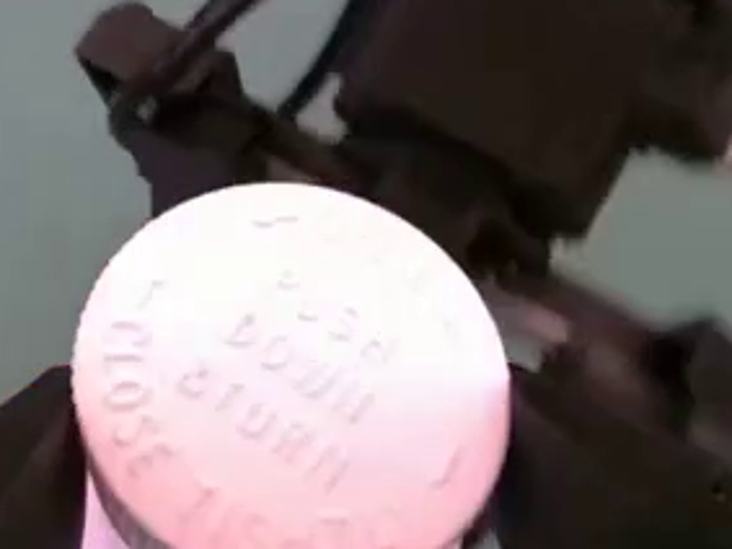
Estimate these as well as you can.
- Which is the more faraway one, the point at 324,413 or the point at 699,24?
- the point at 699,24
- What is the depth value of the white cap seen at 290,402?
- 8.9cm
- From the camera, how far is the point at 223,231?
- 9.8cm
